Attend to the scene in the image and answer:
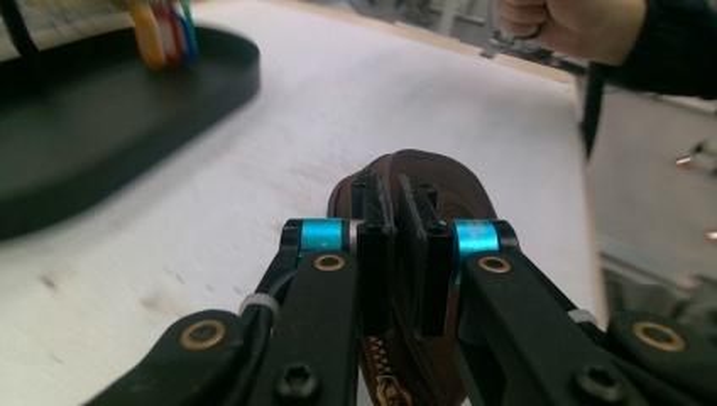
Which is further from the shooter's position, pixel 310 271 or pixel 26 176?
pixel 26 176

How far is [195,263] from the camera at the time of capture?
19.5 cm

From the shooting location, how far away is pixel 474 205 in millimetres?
170

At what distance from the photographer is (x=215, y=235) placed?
0.691 feet

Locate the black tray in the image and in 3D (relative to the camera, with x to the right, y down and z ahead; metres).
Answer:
[102,127], at (-0.192, -0.056, 0.272)

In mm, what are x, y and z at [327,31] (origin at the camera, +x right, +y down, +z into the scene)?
(-43, -233, 497)

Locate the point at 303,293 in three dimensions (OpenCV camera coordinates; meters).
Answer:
(-0.010, 0.016, 0.066)

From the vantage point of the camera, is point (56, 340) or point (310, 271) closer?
point (310, 271)

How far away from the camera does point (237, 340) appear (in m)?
0.057

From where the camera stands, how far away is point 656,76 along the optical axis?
336 millimetres

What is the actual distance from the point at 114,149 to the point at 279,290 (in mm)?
192

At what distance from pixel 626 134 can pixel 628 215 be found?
0.809 meters

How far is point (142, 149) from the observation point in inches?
9.00

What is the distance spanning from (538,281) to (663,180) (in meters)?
2.193

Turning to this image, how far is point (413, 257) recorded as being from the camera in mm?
88

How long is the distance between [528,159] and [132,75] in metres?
0.366

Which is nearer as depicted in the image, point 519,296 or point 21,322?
point 519,296

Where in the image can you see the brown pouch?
(440, 181)

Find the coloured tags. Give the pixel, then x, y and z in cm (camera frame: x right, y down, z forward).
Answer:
[164,32], at (-17.4, -15.2, 32.6)

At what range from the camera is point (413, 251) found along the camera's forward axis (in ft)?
0.290
